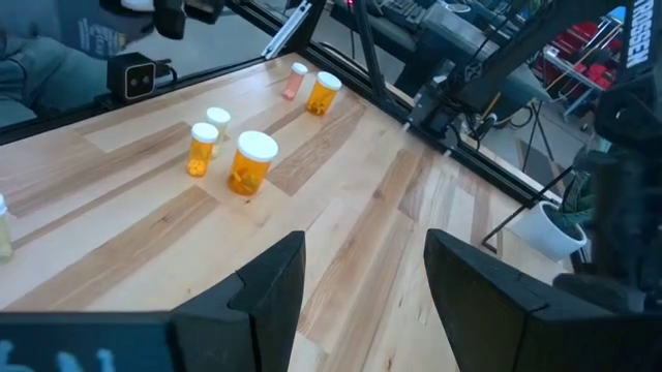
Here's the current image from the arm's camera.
- how far is it the spot at pixel <227, 213> to the spot at pixel <282, 71>
(in centimetres) No need to be exact.
= 41
- Report the depth value at the spot at pixel <343, 237>. (in centimetres) No need to be exact.
= 43
- Which object, the spot at pixel <227, 213> or the spot at pixel <444, 102>, has more distance to the camera?
= spot at pixel <444, 102>
- how far away is the spot at pixel <11, 288> from the camera in this shot
(in centimetres) No need to be exact.
= 24
- depth from camera for the spot at pixel <282, 71>
(in centimetres) No need to be exact.
= 68
- Let me know the depth of the spot at pixel <429, 352>. (in centimetres) No need to be exact.
= 36
- depth from camera for the spot at pixel <50, 160>
(in centimetres) No need to be exact.
= 32
